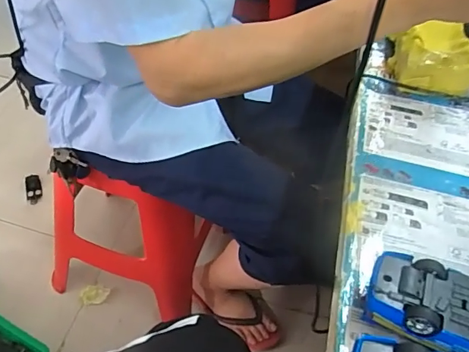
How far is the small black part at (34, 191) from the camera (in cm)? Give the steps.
Opposite edges: (31, 174), (35, 204)
Physical span ~ 8.8 cm
Apparent span = sqrt((35 - 31)**2 + (204 - 174)**2) = 30 px
Focal length ~ 440 px
Distance from the camera = focal length * physical span / apparent span = 440 * 8.8 / 30 = 129.1 cm
